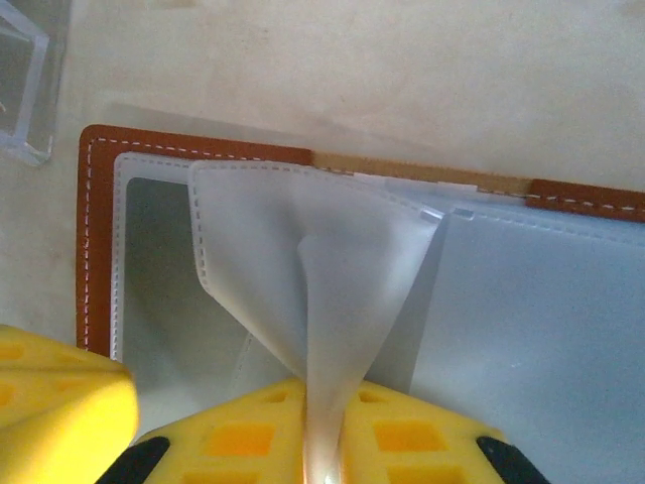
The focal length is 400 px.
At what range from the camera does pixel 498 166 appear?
7.8 centimetres

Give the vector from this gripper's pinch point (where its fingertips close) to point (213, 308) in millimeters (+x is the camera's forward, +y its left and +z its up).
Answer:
(3, 27, 20)

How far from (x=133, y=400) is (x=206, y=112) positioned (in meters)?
0.071

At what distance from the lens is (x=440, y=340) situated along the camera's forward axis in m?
0.080

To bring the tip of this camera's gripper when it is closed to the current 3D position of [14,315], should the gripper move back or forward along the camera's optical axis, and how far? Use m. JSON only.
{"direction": "forward", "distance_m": 0.030}

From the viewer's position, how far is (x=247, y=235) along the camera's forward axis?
0.285 feet

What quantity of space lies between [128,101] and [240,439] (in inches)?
3.35

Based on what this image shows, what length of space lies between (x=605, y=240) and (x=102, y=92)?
0.391 ft

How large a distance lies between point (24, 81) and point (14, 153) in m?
0.022

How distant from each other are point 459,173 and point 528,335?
0.034m

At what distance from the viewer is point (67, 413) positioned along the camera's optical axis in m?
0.075

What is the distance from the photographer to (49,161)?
11.1cm

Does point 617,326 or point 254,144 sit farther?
point 254,144

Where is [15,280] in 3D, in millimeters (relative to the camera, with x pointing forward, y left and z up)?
(121, 95, -11)

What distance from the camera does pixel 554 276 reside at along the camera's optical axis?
0.238 feet

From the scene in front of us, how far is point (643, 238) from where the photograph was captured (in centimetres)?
6.9

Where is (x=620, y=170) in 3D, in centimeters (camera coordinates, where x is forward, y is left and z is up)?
(7.3, -5.5, 1.4)

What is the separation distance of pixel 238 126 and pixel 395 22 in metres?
0.041

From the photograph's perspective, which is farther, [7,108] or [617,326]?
[7,108]

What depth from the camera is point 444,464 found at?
2.27 inches

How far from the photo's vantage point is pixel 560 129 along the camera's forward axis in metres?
0.074

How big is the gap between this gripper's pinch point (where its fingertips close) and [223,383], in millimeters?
26

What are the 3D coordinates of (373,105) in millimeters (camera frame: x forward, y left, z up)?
(84, -11, 30)

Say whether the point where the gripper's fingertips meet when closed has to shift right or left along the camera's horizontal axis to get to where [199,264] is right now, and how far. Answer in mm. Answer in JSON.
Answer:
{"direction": "left", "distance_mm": 29}
